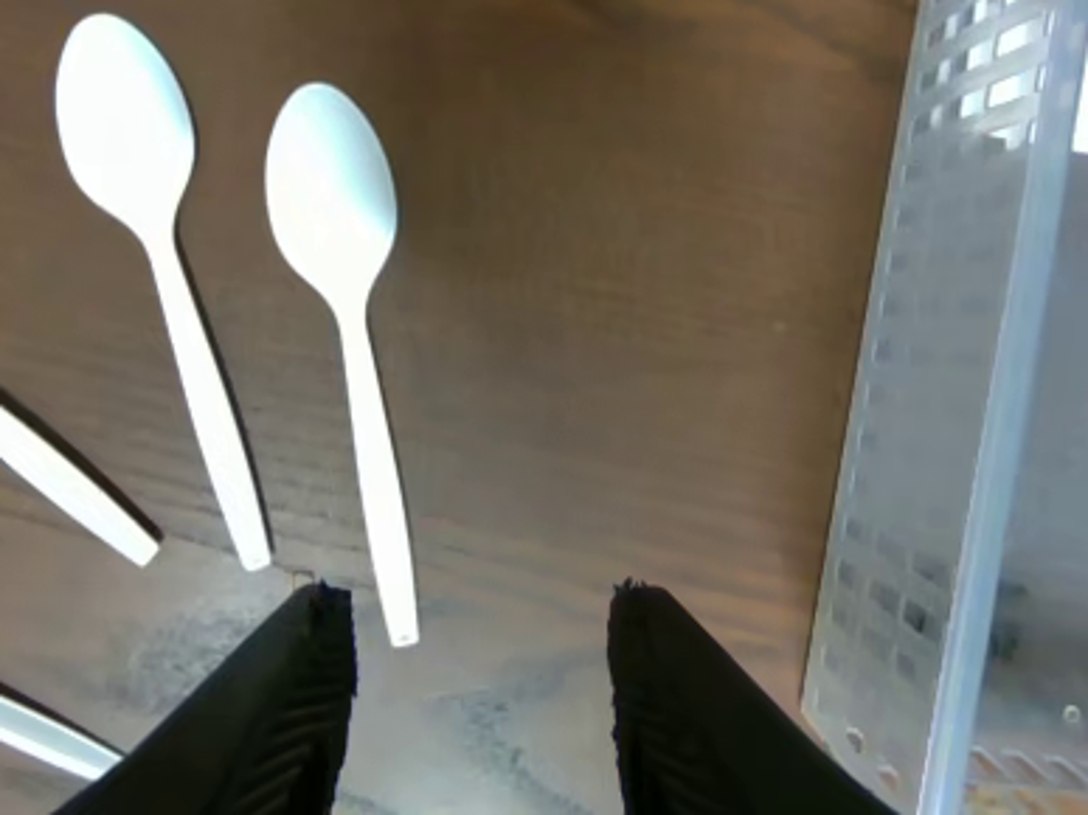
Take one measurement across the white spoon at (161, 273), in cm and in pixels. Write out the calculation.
Actual span ≈ 15.4 cm
Opposite edges: (97, 14), (222, 516)
Apparent span = √((222 − 97)² + (516 − 14)²) = 517 px
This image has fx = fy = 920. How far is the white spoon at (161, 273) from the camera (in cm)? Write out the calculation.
Distance from the camera = focal length × actual span ÷ apparent span = 920 × 15.4 ÷ 517 = 27.4 cm
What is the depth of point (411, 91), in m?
0.28
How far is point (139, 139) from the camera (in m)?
0.27
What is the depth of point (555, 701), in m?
0.28
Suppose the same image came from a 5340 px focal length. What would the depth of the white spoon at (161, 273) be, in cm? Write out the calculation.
Distance from the camera = focal length × actual span ÷ apparent span = 5340 × 15.4 ÷ 517 = 159.1 cm
